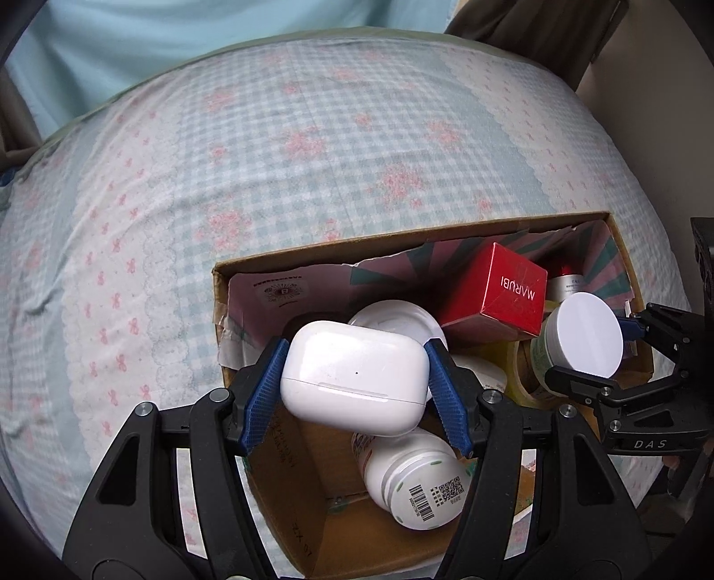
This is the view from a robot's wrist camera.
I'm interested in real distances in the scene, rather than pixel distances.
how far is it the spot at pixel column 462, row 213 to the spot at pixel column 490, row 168 89 mm
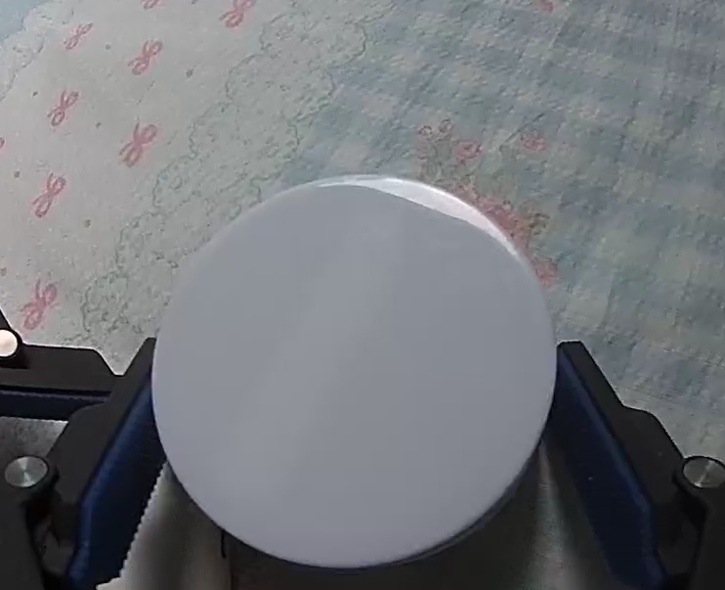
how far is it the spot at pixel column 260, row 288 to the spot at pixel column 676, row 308 89 mm
